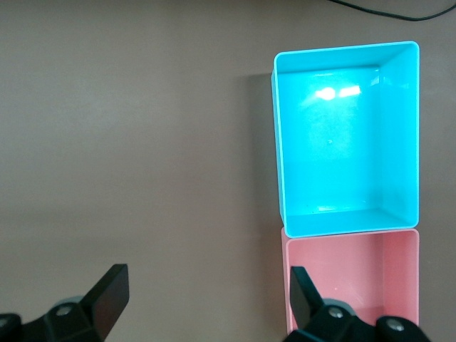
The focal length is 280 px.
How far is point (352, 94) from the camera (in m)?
0.559
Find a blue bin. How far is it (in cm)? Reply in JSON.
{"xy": [345, 101], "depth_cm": 56.1}
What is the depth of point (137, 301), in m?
0.615
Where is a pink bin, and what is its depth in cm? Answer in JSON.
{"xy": [365, 270], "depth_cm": 59.6}
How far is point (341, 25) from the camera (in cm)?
53.9
